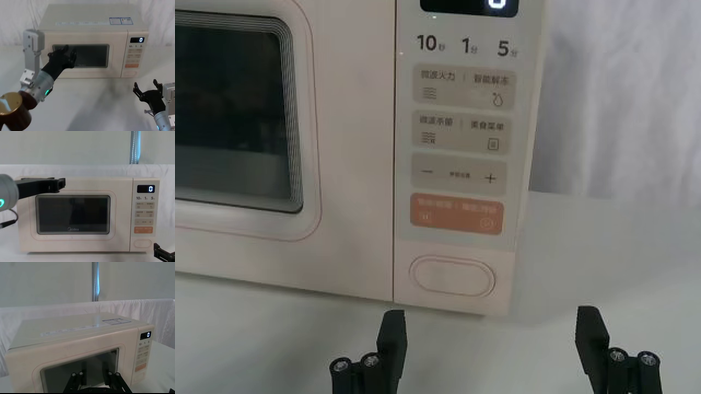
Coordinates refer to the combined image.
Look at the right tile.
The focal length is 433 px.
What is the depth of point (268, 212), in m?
0.293
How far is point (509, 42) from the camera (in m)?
0.232
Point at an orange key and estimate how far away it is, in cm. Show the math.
Position in the image: (457, 214)
Opposite edges: (410, 208), (502, 219)
Size in the image = √((502 - 410)² + (219 - 208)²) = 93 px
Actual size ≈ 5.8 cm
Distance from the camera = focal length × actual size / size in the image = 433 × 5.8 / 93 = 27.0 cm
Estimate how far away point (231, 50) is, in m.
0.257
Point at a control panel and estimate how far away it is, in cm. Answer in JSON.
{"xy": [462, 108], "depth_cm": 24.7}
